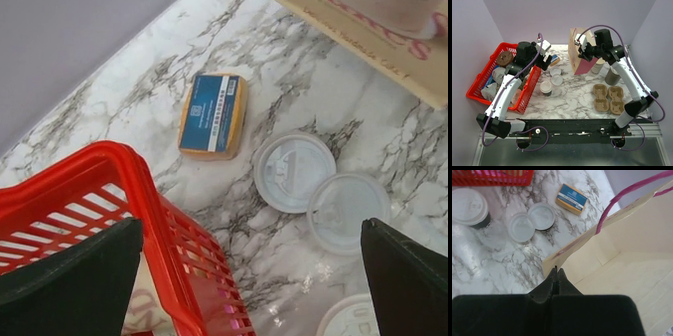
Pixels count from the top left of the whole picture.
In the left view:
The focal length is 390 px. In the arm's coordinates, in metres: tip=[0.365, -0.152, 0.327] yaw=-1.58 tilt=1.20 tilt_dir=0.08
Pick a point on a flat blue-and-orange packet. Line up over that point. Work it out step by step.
Flat blue-and-orange packet: pixel (211, 114)
Going straight down, the gripper lands at: (320, 276)
Gap right in the image ≈ -0.121 m
Gap up in the image ≈ 0.192 m
Image right, in the arm's axes = (cos(yaw), sin(yaw)) = (cos(-1.58), sin(-1.58)) = (-0.009, -1.000)
Image up, in the arm's axes = (-sin(yaw), cos(yaw)) = (1.000, -0.009)
Move = gap right × image right + gap up × image up = -0.121 × (-0.009, -1.000) + 0.192 × (1.000, -0.009) = (0.193, 0.119) m
Goal = tip + move = (0.365, -0.152) + (0.193, 0.119) = (0.558, -0.033) m
Distance to move = √(0.193² + 0.119²) = 0.227 m
Lined up before the move (within 0.02 m)? 0.227 ≥ 0.02, so no
